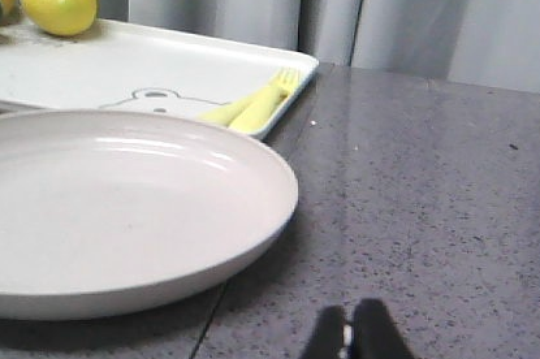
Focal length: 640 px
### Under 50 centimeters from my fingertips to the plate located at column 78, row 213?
yep

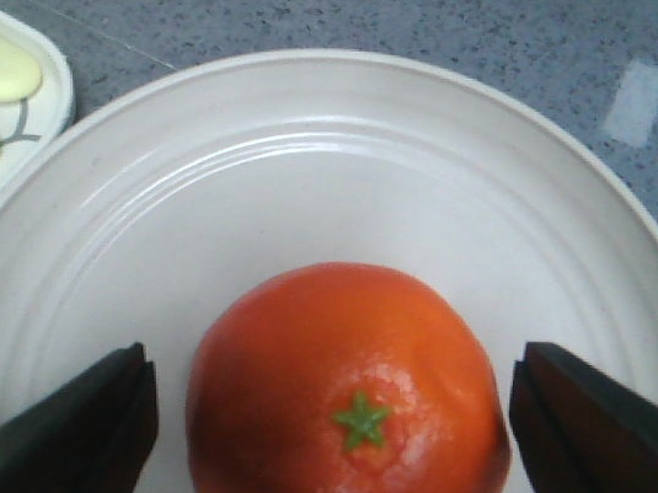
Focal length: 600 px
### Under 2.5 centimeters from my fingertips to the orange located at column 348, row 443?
yep

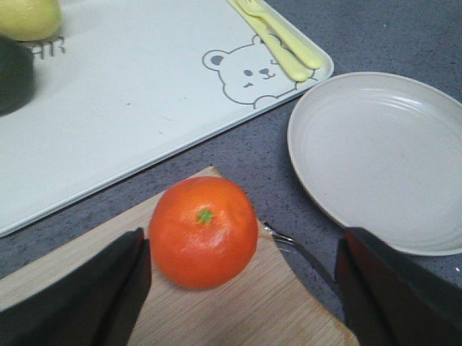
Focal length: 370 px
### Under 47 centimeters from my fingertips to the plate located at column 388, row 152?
yep

